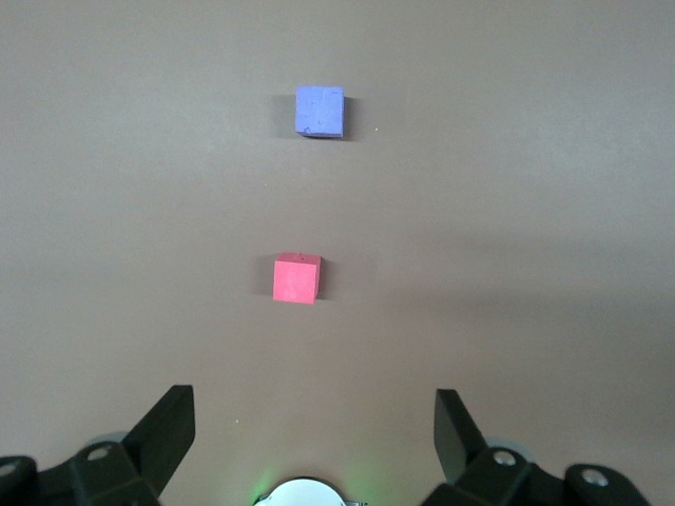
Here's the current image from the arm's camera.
the block seen at [320, 104] width (real):
2.4 inches
